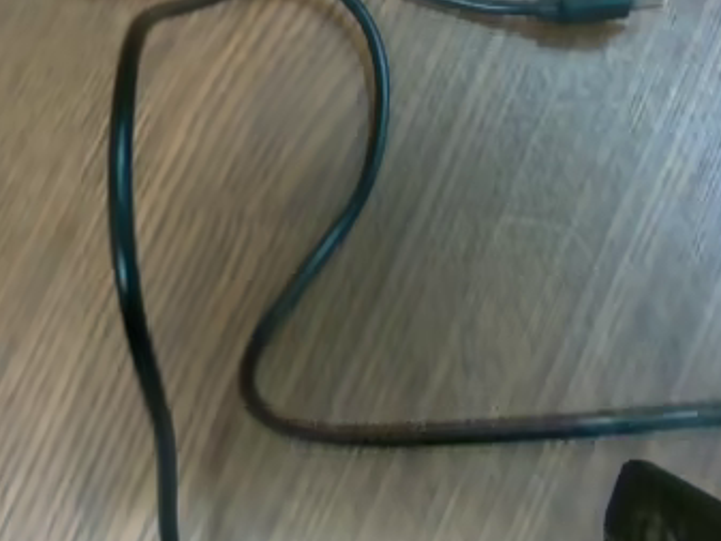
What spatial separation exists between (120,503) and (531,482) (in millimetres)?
90

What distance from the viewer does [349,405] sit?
0.157 m

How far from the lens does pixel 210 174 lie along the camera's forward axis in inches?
6.50

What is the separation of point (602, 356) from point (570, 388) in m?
0.010

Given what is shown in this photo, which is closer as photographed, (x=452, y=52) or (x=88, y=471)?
(x=88, y=471)

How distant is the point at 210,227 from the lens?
16.3 cm

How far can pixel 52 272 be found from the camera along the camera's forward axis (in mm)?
160

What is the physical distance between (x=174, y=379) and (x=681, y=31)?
0.484 ft

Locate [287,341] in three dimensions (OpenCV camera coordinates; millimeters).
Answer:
(-17, 16, 159)

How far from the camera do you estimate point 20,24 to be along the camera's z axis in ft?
0.561

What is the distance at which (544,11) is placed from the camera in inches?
6.80

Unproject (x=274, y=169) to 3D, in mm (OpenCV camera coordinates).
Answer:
(-21, -24, 166)

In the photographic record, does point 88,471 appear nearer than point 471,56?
Yes

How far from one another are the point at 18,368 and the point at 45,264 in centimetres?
2.5

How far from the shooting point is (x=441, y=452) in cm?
15.5

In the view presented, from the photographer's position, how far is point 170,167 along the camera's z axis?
6.51 inches

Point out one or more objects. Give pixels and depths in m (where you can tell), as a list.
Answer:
- cable [377, 73]
- small plug [604, 5]: 0.171 m
